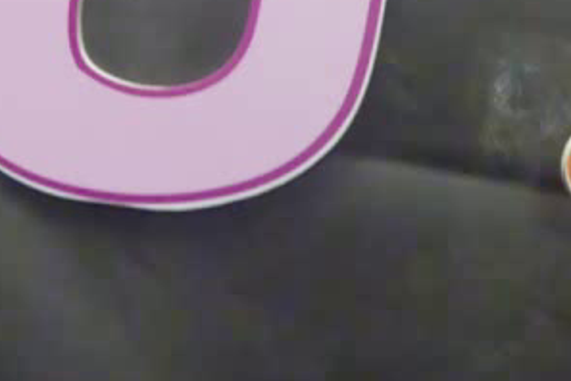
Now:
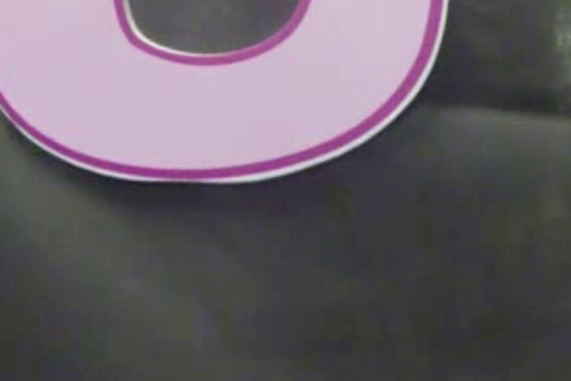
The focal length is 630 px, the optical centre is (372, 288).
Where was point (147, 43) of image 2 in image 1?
[93, 69]
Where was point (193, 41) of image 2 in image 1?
[136, 72]
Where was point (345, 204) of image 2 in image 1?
[259, 239]
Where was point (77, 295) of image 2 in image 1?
[2, 302]
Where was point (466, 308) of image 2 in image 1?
[363, 342]
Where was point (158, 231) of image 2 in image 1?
[84, 249]
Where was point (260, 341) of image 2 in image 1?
[169, 360]
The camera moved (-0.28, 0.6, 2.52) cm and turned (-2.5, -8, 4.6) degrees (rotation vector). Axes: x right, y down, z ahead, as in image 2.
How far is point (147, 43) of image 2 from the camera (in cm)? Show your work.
Same point in image 1: (93, 69)
Lens distortion: too large to triangulate
Depth by eye ≈ 28.5 cm
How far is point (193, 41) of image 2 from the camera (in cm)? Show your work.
Same point in image 1: (136, 72)
Lens distortion: too large to triangulate
Depth by eye ≈ 28.4 cm
